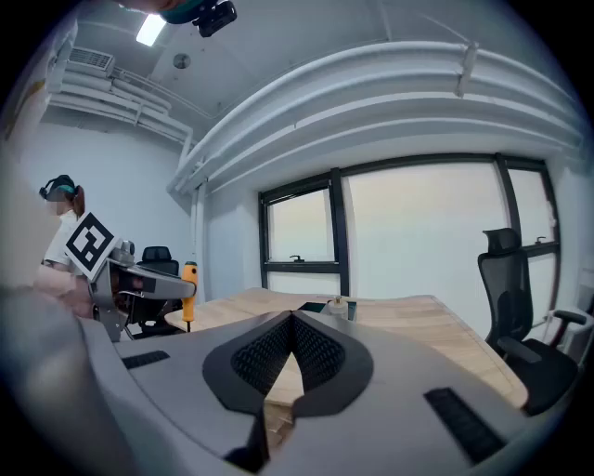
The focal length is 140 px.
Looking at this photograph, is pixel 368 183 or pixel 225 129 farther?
pixel 368 183

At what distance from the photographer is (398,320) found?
18.38 inches

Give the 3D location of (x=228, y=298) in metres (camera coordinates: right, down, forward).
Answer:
(-0.472, 0.411, 0.892)

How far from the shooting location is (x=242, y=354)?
0.058m

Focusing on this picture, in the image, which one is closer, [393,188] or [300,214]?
[393,188]

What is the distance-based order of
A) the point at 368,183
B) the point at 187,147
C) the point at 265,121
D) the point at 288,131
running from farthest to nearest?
the point at 187,147 > the point at 368,183 > the point at 288,131 > the point at 265,121

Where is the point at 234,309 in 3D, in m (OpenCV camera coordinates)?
(-0.353, 0.394, 0.723)

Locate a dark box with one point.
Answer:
(311, 307)

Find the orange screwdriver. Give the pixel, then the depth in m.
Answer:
[191,277], 0.188 m

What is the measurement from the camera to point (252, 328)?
79 millimetres

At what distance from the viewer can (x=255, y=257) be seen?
146.0cm

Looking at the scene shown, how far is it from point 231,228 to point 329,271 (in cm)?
109.4

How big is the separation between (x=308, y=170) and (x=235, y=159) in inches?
29.57

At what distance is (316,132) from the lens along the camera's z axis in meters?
0.953

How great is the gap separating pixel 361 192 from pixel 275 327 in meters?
1.289

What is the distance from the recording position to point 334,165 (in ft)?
3.614

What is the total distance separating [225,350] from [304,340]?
0.055 metres

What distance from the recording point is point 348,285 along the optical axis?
1.081 m

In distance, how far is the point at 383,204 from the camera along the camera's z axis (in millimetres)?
1042
